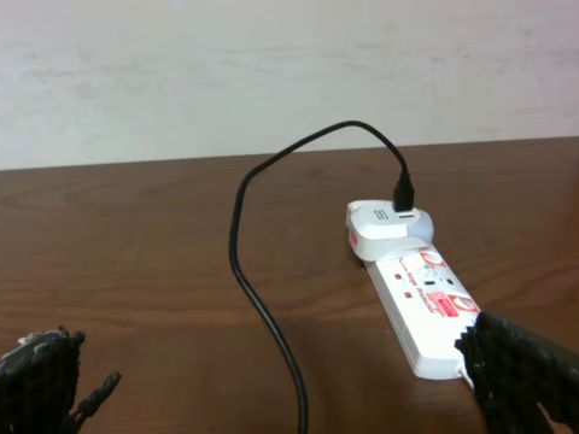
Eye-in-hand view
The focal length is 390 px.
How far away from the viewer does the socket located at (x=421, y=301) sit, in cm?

30.9 cm.

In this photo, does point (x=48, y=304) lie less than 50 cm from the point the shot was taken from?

Yes.

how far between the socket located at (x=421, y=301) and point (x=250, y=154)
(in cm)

38.7 cm.

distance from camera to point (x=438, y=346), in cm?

27.3 cm.

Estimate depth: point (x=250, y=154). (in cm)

61.9 cm.

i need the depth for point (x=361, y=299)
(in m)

0.346 m.

